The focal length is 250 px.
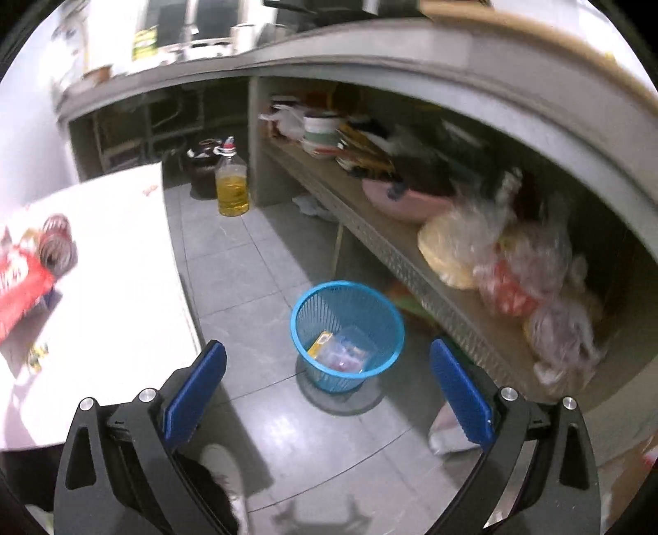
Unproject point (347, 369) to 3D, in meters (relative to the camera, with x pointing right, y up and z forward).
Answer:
(0.056, -0.250, 0.618)

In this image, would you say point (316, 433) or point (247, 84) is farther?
point (247, 84)

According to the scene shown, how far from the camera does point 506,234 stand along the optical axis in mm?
366

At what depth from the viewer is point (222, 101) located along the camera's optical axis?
1.166 m

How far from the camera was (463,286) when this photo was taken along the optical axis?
435 millimetres

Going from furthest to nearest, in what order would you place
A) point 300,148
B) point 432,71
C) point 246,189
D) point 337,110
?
1. point 246,189
2. point 337,110
3. point 300,148
4. point 432,71

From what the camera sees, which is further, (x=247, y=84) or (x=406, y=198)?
(x=247, y=84)

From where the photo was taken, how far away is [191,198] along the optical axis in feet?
4.193

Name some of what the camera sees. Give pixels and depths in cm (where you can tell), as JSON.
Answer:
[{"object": "grey tiled floor", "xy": [247, 288], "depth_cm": 86.6}, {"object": "clear wrapper", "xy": [348, 356]}, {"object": "yellow packet", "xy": [321, 344], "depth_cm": 64.9}, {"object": "low shelf", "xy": [370, 231], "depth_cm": 55.9}]

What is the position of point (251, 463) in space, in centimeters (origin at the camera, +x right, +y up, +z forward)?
(-18.2, -46.6, 47.0)

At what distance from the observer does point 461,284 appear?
1.427 ft

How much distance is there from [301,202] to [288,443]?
1.075 meters

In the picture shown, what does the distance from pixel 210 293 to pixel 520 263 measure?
0.887 m

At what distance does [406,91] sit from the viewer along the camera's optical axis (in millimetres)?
304

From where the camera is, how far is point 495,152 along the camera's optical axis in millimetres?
554

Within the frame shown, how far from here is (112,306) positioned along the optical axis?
20.1cm

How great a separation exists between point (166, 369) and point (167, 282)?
0.106 meters

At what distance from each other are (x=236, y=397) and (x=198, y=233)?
77.7 centimetres
